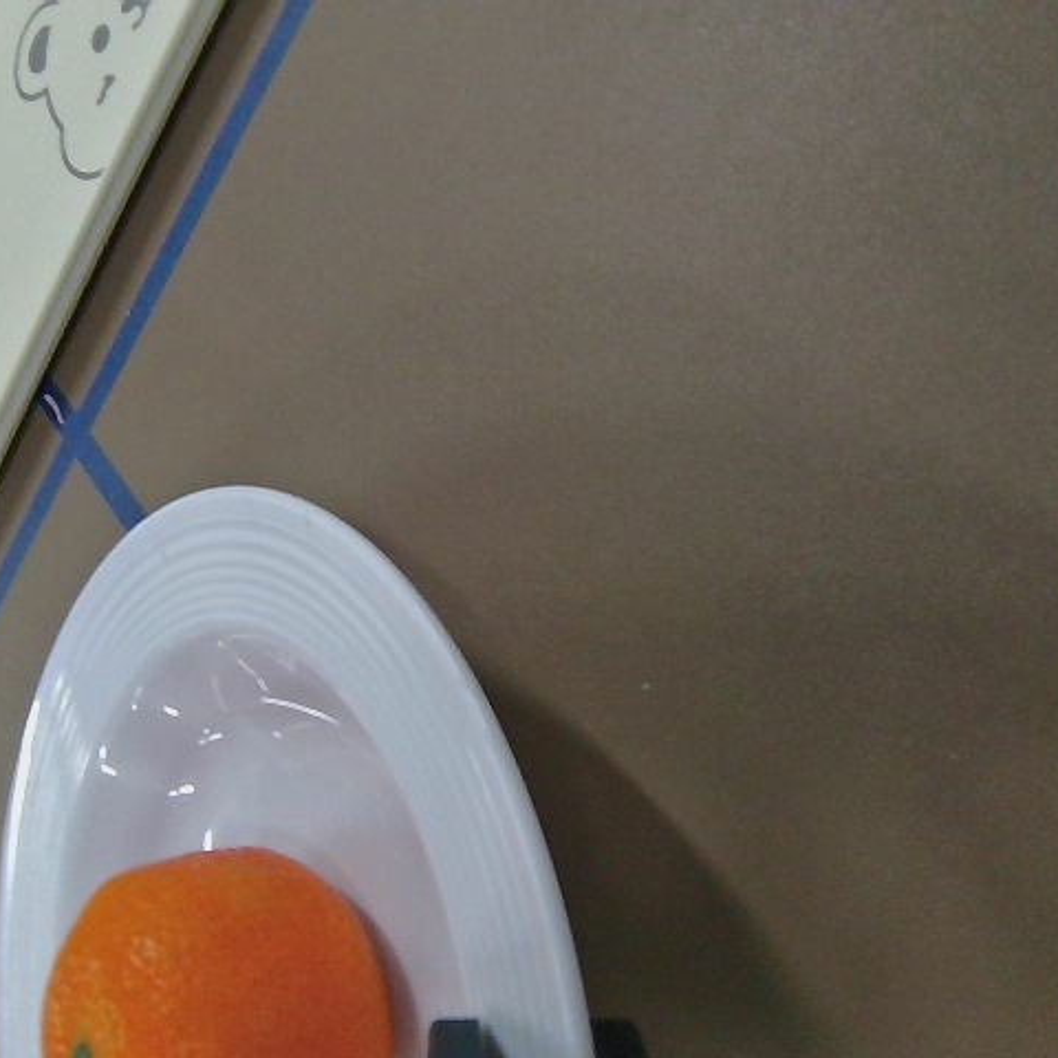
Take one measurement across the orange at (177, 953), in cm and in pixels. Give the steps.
Actual size ≈ 5.9 cm
Edges: (60, 953), (373, 953)
Size in the image = 373 - 60 = 313 px
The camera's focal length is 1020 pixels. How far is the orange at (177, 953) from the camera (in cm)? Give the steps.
Depth = focal length · actual size / size in the image = 1020 · 5.9 / 313 = 19.2 cm
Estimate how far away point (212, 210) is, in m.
0.30
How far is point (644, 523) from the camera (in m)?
0.20
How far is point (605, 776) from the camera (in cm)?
20.4
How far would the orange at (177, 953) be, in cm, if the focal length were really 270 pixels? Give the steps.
Depth = focal length · actual size / size in the image = 270 · 5.9 / 313 = 5.1 cm
